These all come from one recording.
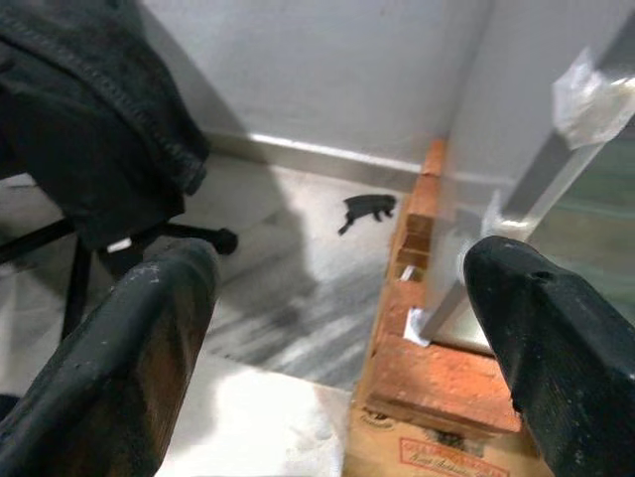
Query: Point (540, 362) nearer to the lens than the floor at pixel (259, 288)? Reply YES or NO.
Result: YES
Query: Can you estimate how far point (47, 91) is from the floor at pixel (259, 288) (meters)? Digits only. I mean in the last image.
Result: 0.536
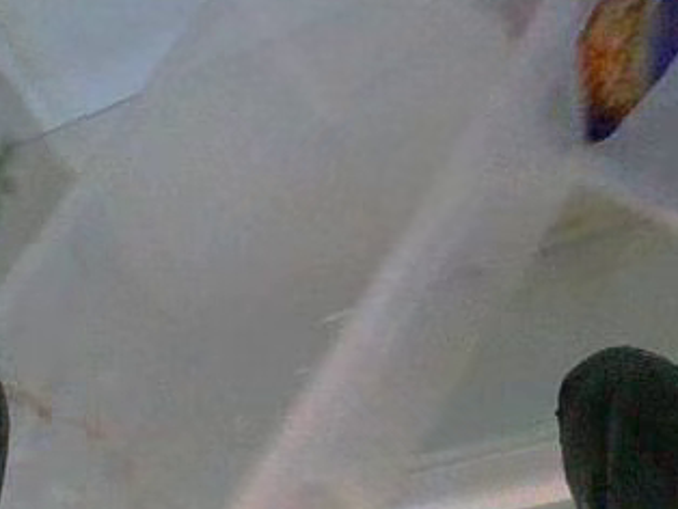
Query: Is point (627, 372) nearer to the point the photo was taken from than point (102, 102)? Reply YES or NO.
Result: YES
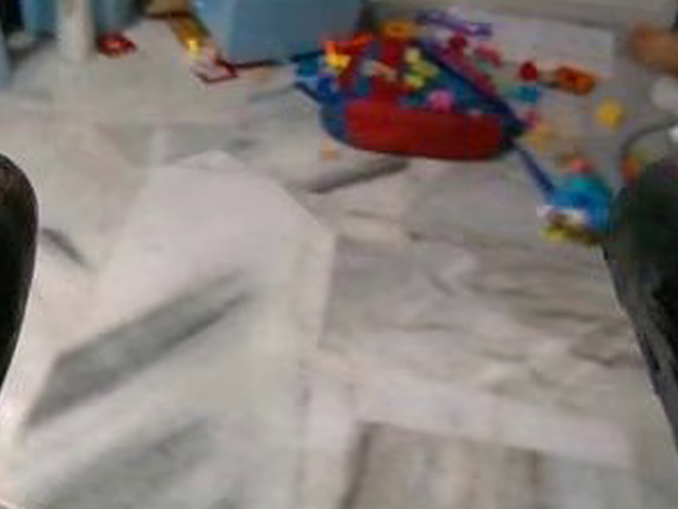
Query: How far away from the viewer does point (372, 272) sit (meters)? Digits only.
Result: 1.299
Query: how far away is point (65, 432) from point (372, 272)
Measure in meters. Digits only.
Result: 0.470
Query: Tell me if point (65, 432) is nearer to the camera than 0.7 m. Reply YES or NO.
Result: NO
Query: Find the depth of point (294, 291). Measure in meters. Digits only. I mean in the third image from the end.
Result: 0.841
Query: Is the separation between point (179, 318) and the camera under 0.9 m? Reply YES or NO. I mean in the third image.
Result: NO
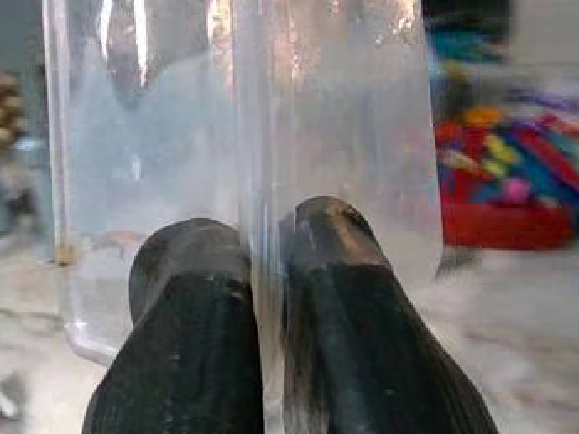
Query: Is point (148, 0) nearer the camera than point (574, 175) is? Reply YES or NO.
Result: YES
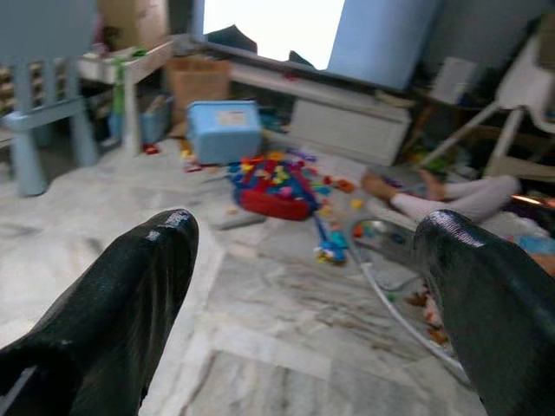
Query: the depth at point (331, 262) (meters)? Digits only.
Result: 1.197
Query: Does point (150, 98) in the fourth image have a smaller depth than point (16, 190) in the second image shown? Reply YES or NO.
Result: YES
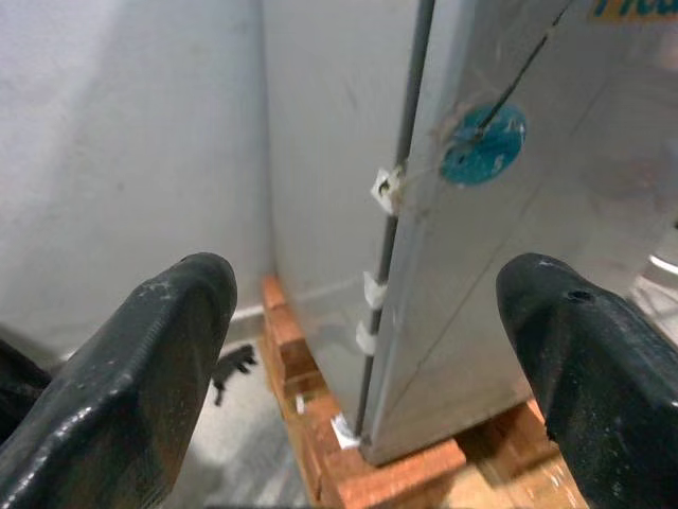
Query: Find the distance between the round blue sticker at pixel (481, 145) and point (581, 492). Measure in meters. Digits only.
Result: 0.270
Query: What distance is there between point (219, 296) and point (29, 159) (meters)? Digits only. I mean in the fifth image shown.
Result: 0.776
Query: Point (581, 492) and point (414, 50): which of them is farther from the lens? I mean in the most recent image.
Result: point (414, 50)
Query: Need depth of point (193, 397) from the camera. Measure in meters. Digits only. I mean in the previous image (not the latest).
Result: 0.798
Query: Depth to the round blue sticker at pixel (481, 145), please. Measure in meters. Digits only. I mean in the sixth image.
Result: 0.308
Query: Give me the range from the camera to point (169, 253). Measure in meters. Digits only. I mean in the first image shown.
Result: 0.083
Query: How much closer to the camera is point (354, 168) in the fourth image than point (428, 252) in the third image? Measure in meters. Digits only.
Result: 1.218
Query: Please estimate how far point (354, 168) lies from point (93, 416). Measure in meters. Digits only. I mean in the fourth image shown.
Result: 0.073
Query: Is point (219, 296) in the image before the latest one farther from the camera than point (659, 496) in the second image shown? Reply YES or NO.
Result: YES
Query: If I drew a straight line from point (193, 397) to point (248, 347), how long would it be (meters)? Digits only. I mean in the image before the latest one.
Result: 0.171
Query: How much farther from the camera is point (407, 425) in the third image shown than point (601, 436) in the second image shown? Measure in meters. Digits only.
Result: 1.002
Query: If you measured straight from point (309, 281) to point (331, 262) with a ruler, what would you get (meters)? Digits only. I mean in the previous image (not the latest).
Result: 0.128
